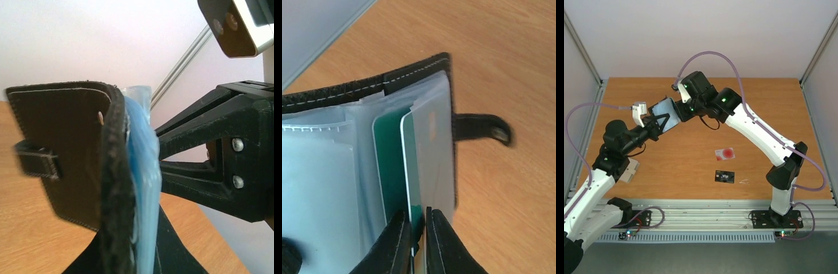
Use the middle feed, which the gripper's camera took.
- left or right the holder located at (307,168): Left
- gripper-frame vertical shift to the holder located at (307,168): Up by 3 cm
